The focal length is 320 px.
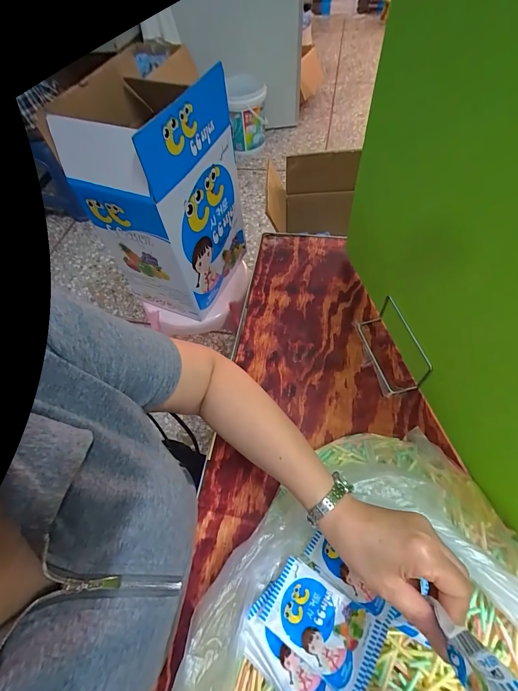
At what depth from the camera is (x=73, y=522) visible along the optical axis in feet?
0.689

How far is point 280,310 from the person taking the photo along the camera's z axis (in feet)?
2.114

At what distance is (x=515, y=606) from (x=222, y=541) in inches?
13.16

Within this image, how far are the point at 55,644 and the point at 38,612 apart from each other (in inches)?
0.78

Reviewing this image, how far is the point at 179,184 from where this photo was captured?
61.3cm

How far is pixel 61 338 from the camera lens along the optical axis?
0.733 feet

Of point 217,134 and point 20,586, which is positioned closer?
point 20,586

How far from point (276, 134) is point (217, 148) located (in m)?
1.869

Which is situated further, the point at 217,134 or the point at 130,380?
the point at 217,134

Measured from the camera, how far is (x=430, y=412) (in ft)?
1.697

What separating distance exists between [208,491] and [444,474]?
13.39 inches

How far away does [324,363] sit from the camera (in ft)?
1.904

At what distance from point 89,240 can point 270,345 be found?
1723 millimetres

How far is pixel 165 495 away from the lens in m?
0.267

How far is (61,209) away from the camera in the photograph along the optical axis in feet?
6.503

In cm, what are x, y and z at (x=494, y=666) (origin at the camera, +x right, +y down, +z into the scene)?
(14.9, 20.3, 20.1)

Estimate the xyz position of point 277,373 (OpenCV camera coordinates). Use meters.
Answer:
(0.034, 0.051, 0.579)

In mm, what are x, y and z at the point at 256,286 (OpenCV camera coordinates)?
(-6, -129, 695)

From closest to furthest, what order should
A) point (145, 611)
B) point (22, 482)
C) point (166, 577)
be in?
point (22, 482) → point (145, 611) → point (166, 577)

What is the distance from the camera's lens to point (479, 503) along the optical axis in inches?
16.46

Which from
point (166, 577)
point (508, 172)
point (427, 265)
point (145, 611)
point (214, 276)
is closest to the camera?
point (145, 611)

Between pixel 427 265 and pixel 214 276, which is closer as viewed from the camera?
pixel 427 265

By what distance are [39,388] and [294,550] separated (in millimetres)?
328
